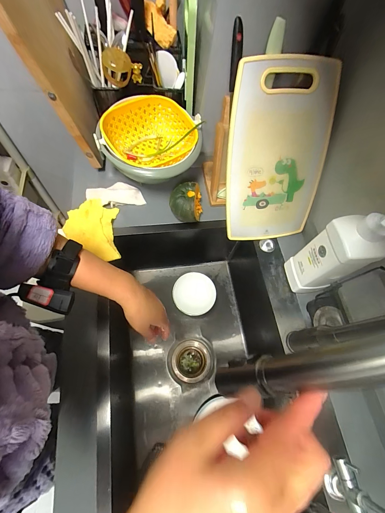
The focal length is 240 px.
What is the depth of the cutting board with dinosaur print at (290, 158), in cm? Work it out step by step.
Opposite edges: (291, 53), (264, 239)
True span ~ 41.6 cm
Span in pixels = sqrt((291 - 264)**2 + (239 - 53)**2) = 188 px
Distance from the camera = focal length * true span / span in pixels = 240 * 41.6 / 188 = 53.1 cm
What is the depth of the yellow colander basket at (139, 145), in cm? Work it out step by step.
Opposite edges: (94, 136), (202, 136)
True span ~ 26.8 cm
Span in pixels = 202 - 94 = 108 px
Distance from the camera = focal length * true span / span in pixels = 240 * 26.8 / 108 = 59.6 cm
